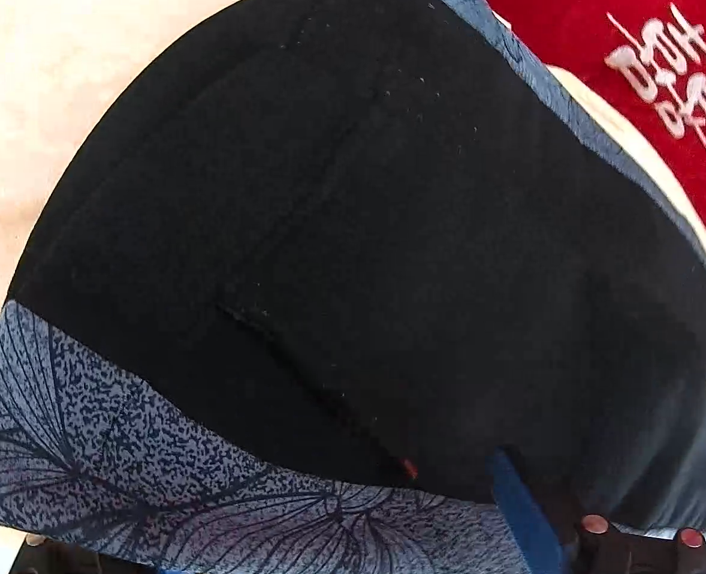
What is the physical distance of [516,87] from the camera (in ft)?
0.633

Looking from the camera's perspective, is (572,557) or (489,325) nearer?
(572,557)

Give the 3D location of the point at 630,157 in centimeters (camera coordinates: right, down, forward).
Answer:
(25.8, -13.6, 26.2)

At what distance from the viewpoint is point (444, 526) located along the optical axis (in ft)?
0.320

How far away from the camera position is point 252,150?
0.112 m

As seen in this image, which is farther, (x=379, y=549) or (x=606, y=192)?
(x=606, y=192)

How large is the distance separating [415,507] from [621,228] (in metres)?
0.215

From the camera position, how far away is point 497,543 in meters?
0.100

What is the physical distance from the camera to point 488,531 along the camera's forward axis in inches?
3.98

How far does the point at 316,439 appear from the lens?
96 millimetres

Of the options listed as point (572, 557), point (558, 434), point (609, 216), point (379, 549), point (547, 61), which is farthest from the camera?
point (547, 61)

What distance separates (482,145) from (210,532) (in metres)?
0.182

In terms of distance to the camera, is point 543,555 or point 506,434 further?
point 506,434

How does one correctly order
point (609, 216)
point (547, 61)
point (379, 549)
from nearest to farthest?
point (379, 549)
point (609, 216)
point (547, 61)

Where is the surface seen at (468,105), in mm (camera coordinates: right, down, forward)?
(56, -92, 162)

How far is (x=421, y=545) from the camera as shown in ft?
0.300

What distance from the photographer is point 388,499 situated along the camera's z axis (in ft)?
0.319

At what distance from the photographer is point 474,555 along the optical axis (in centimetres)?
9.6

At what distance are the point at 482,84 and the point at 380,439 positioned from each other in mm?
183

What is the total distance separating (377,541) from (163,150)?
138 millimetres

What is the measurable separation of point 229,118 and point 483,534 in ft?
0.549

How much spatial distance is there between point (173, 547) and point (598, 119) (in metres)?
0.402

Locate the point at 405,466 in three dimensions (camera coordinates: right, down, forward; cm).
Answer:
(1.6, 5.5, 10.3)
